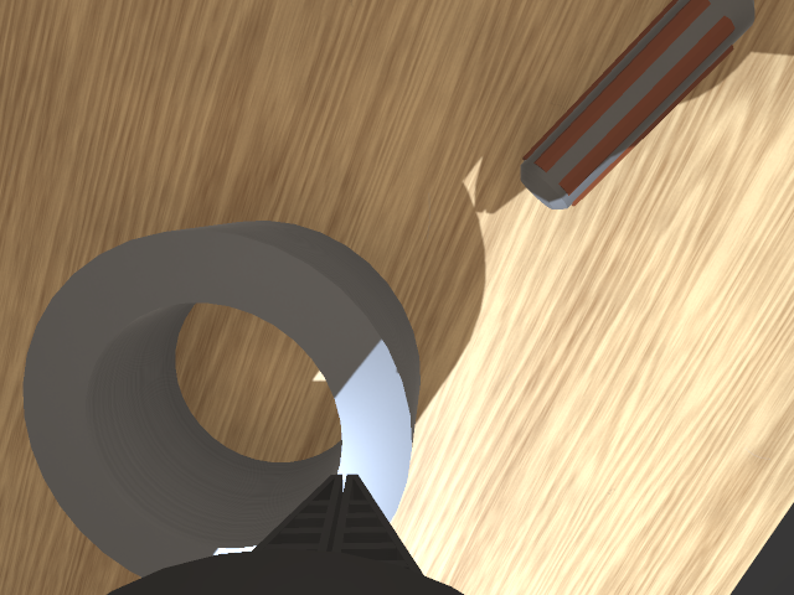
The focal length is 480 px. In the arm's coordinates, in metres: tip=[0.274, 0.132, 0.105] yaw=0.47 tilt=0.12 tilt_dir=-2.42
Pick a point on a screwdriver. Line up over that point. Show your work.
Screwdriver: at (633, 97)
Going straight down, the gripper lands at: (363, 434)
Gap right in the picture: about 0.073 m
Gap up in the picture: about 0.091 m
Picture right, in the arm's axes = (cos(yaw), sin(yaw)) = (cos(0.47), sin(0.47)) = (0.892, 0.453)
Picture up, in the arm's axes = (-sin(yaw), cos(yaw)) = (-0.453, 0.892)
Move = gap right * picture right + gap up * picture up = 0.073 * (0.892, 0.453) + 0.091 * (-0.453, 0.892) = (0.024, 0.114) m
New position = tip + move = (0.274, 0.132) + (0.024, 0.114) = (0.298, 0.246) m
Distance to move = sqrt(0.024^2 + 0.114^2) = 0.116 m
Already lined up (within 0.02 m)? 0.116 >= 0.02, so no
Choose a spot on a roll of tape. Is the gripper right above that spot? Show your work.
Roll of tape: at (139, 414)
Going straight down, the gripper lands at: (363, 434)
Gap right in the picture: about -0.082 m
Gap up in the picture: about -0.009 m, ignoring height (the point only appears above the landing spot because of the viewpoint)
Picture right, in the arm's axes = (cos(yaw), sin(yaw)) = (cos(0.47), sin(0.47)) = (0.892, 0.453)
Picture up, in the arm's axes = (-sin(yaw), cos(yaw)) = (-0.453, 0.892)
Move = gap right * picture right + gap up * picture up = -0.082 * (0.892, 0.453) + (-0.009) * (-0.453, 0.892) = (-0.069, -0.045) m
New position = tip + move = (0.274, 0.132) + (-0.069, -0.045) = (0.205, 0.087) m
Distance to move = sqrt((-0.069)^2 + (-0.045)^2) = 0.082 m
Lined up (within 0.02 m)? 0.082 >= 0.02, so no
